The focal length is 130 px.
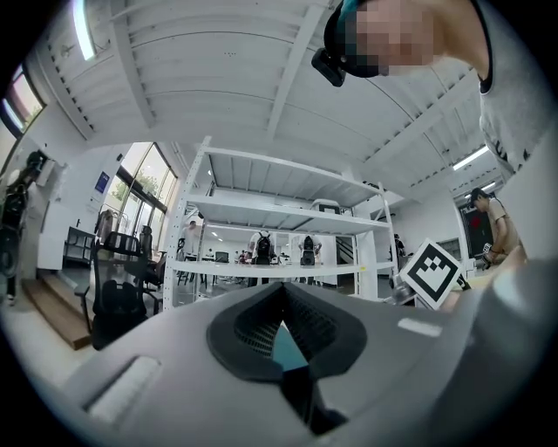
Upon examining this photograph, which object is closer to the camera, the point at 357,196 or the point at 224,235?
the point at 357,196

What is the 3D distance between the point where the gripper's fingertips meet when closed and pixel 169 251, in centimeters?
80.4

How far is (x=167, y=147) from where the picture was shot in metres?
3.626

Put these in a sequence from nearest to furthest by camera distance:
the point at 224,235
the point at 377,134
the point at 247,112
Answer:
the point at 247,112, the point at 377,134, the point at 224,235

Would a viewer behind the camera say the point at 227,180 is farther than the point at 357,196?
No

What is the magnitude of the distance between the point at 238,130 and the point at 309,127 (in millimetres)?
1008

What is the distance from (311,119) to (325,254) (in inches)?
148.89

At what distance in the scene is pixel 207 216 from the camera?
1.110 meters

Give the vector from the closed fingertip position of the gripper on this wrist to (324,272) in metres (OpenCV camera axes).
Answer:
(0.294, 0.302, 0.730)

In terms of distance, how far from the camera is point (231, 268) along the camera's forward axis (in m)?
0.693

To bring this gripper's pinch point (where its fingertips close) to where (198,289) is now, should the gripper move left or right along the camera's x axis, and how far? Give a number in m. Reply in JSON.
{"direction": "left", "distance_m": 0.776}

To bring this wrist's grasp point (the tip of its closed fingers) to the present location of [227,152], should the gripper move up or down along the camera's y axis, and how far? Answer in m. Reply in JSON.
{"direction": "up", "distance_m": 0.570}

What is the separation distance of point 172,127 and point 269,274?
7.700ft

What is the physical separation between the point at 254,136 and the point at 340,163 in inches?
57.77

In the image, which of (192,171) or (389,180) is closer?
(192,171)

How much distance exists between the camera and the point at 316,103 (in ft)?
4.169

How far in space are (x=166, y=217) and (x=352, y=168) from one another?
6.717 metres

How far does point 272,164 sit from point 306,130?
1189mm

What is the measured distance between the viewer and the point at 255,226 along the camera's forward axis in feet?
4.483

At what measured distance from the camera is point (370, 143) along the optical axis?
174.6cm

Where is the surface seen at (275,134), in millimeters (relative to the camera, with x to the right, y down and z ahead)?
(-70, -1296, 1744)

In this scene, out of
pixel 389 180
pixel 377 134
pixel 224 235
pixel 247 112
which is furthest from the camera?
pixel 224 235

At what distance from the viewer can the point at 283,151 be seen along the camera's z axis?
5.790 feet

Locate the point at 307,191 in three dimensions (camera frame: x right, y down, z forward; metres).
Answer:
(0.305, -0.336, 1.460)

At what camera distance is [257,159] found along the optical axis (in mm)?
952

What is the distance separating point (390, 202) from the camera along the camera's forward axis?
3.604 meters

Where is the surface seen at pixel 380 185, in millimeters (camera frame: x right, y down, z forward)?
(1233, -439, 1364)
